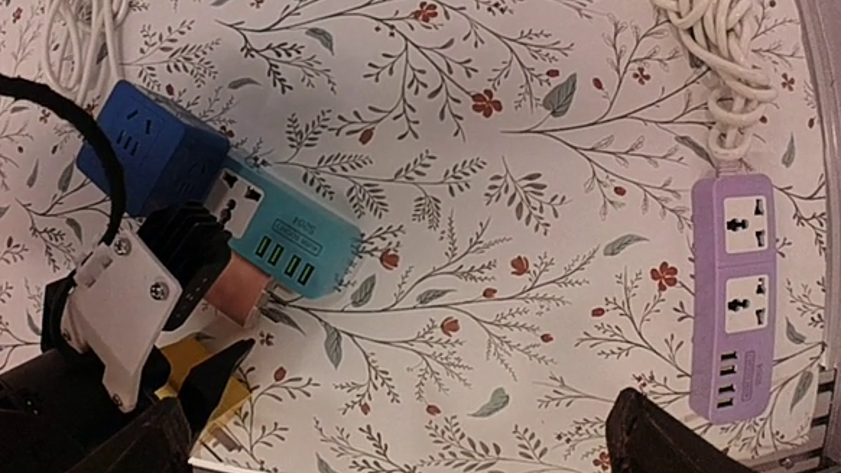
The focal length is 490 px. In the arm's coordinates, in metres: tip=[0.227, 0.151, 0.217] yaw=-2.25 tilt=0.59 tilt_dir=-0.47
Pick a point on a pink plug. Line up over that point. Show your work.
Pink plug: at (234, 287)
Going straight down, the gripper lands at: (444, 305)
Offset right in the picture ≈ -0.127 m
Offset up in the picture ≈ 0.013 m
Picture right, in the arm's axes = (cos(yaw), sin(yaw)) = (cos(-2.25), sin(-2.25)) = (-0.628, -0.778)
Picture up, in the arm's axes = (-sin(yaw), cos(yaw)) = (0.778, -0.628)
Move = offset right * picture right + offset up * picture up = -0.127 * (-0.628, -0.778) + 0.013 * (0.778, -0.628) = (0.090, 0.091) m
New position = tip + move = (0.227, 0.151) + (0.090, 0.091) = (0.317, 0.242) m
Distance to move = sqrt(0.090^2 + 0.091^2) = 0.128 m
Already lined up (within 0.02 m)? 0.128 >= 0.02, so no
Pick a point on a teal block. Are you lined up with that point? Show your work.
Teal block: at (282, 240)
Going straight down, the gripper lands at: (444, 305)
Offset right in the picture ≈ -0.093 m
Offset up in the picture ≈ 0.042 m
Picture right, in the arm's axes = (cos(yaw), sin(yaw)) = (cos(-2.25), sin(-2.25)) = (-0.628, -0.778)
Picture up, in the arm's axes = (-sin(yaw), cos(yaw)) = (0.778, -0.628)
Move = offset right * picture right + offset up * picture up = -0.093 * (-0.628, -0.778) + 0.042 * (0.778, -0.628) = (0.091, 0.046) m
New position = tip + move = (0.227, 0.151) + (0.091, 0.046) = (0.318, 0.197) m
Distance to move = sqrt(0.091^2 + 0.046^2) = 0.102 m
Lined up (within 0.02 m)? 0.102 >= 0.02, so no
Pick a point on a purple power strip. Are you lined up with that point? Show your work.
Purple power strip: at (737, 294)
Going straight down, the gripper lands at: (444, 305)
Offset right in the picture ≈ 0.184 m
Offset up in the picture ≈ -0.003 m
Picture right, in the arm's axes = (cos(yaw), sin(yaw)) = (cos(-2.25), sin(-2.25)) = (-0.628, -0.778)
Picture up, in the arm's axes = (-sin(yaw), cos(yaw)) = (0.778, -0.628)
Move = offset right * picture right + offset up * picture up = 0.184 * (-0.628, -0.778) + (-0.003) * (0.778, -0.628) = (-0.118, -0.141) m
New position = tip + move = (0.227, 0.151) + (-0.118, -0.141) = (0.109, 0.010) m
Distance to move = sqrt((-0.118)^2 + (-0.141)^2) = 0.184 m
Lined up (within 0.02 m)? 0.184 >= 0.02, so no
